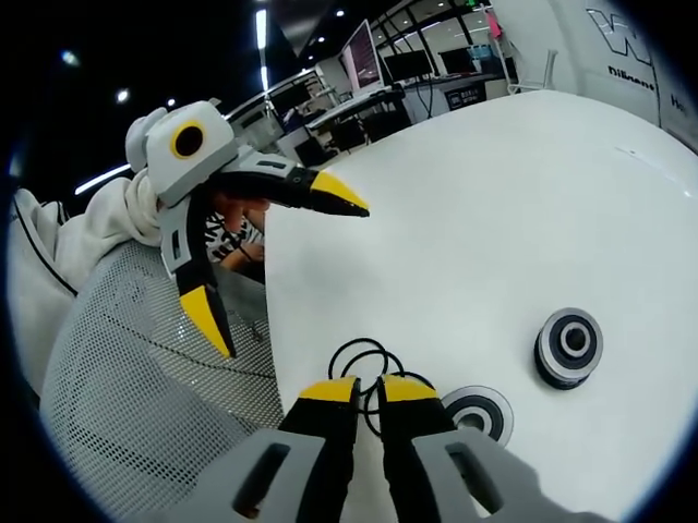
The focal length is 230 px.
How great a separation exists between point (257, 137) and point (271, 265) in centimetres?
519.3

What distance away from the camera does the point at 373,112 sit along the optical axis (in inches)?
93.56

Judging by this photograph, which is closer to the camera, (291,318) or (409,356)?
(409,356)

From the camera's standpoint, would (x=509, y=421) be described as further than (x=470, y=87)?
No

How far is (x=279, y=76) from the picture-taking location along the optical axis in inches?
140.02

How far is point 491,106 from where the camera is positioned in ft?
1.450

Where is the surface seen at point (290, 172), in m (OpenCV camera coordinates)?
(-0.053, -0.074, 0.163)

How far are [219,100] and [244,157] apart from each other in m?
5.639

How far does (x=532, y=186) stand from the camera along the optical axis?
18.2 centimetres

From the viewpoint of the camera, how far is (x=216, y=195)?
174mm

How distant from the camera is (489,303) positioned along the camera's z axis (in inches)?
5.18

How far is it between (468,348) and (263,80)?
578.6cm

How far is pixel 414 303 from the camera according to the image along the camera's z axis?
158mm

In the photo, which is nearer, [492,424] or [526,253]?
[492,424]

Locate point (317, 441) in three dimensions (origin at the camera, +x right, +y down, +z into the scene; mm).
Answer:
(-12, 50, 52)

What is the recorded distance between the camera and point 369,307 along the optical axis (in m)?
0.172

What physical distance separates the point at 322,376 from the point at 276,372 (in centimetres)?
4.6
